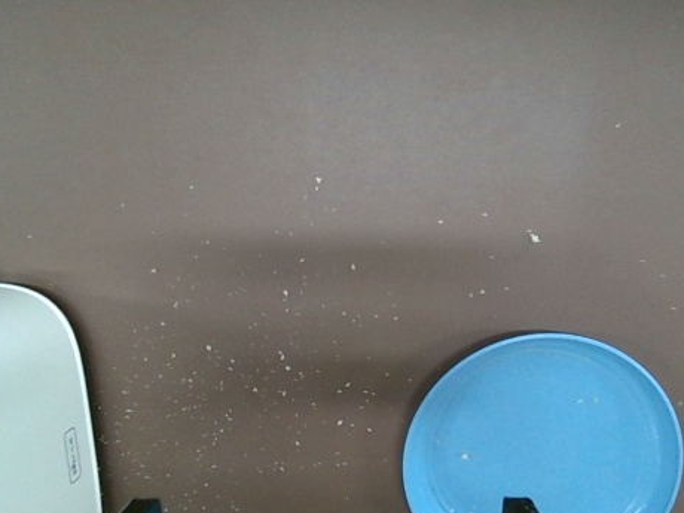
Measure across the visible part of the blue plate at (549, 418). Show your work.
Physical size ≈ 19.7 cm
Edges: (403, 475), (680, 435)
Size in pixels = sqrt((680 - 403)^2 + (475 - 435)^2) = 280 px
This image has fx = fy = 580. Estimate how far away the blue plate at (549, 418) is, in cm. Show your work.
Distance from the camera = focal length * physical size / size in pixels = 580 * 19.7 / 280 = 40.8 cm
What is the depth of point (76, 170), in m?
0.40
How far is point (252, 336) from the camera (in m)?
0.42
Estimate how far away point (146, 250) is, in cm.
40.8
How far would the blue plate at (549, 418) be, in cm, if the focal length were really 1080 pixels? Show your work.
Distance from the camera = focal length * physical size / size in pixels = 1080 * 19.7 / 280 = 76.0 cm
